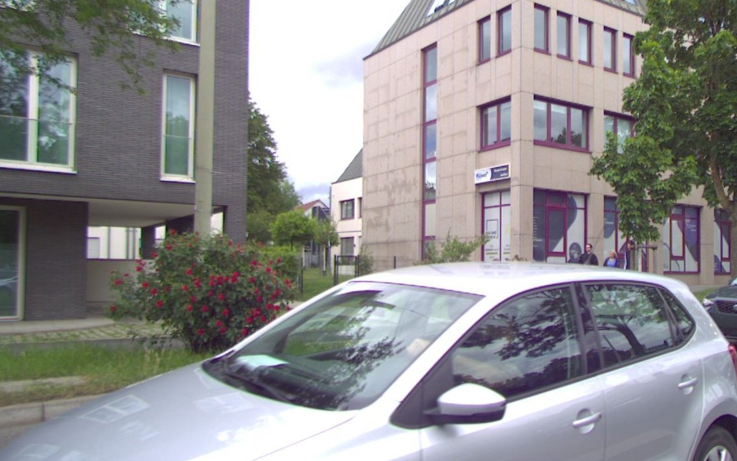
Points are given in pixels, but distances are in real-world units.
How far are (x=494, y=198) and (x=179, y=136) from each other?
12018mm

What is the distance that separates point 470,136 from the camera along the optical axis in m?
25.8

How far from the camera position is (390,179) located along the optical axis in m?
31.2

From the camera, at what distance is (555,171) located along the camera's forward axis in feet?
78.4

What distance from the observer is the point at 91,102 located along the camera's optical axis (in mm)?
16661

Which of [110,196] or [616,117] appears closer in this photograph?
[110,196]

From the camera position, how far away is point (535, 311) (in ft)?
10.7

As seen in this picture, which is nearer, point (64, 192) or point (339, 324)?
point (339, 324)

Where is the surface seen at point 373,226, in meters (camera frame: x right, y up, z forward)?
(0.31, 0.15, 32.63)

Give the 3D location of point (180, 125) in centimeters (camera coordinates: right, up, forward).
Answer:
(-481, 261, 1805)

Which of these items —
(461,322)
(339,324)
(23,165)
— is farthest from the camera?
(23,165)

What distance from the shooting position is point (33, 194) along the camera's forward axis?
16681 millimetres

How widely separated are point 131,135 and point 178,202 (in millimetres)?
2068

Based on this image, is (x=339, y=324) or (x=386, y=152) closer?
(x=339, y=324)

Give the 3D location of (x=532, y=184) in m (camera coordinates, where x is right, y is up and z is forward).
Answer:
(5.88, 1.60, 23.13)

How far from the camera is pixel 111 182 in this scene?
16.8m

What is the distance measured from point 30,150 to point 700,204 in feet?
84.6

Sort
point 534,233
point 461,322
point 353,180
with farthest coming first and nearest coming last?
point 353,180 > point 534,233 > point 461,322

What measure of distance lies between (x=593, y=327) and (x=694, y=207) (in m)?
27.5

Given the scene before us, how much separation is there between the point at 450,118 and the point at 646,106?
13.3 meters

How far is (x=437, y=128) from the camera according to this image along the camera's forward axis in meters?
27.8

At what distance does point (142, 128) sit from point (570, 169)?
589 inches

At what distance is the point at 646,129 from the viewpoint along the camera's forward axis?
1404 centimetres
